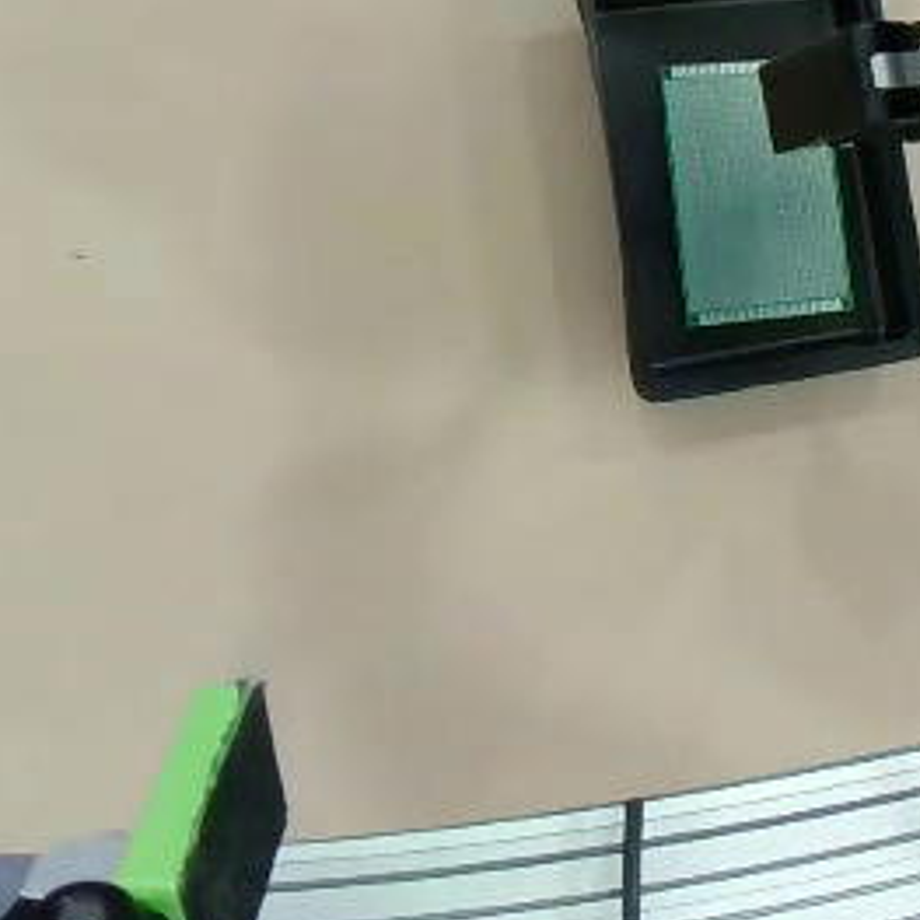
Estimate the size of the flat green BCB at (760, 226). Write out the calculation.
Physical size ≈ 11.8 cm
Opposite edges: (744, 65), (770, 319)
Size in pixels = √((770 - 744)² + (319 - 65)²) = 255 px
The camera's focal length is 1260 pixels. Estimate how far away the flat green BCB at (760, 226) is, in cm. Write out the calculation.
Depth = focal length · physical size / size in pixels = 1260 · 11.8 / 255 = 58.3 cm
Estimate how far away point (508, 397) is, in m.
0.554
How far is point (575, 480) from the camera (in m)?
0.558
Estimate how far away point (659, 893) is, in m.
0.698
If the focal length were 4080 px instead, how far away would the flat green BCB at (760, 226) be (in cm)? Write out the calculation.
Depth = focal length · physical size / size in pixels = 4080 · 11.8 / 255 = 188.8 cm
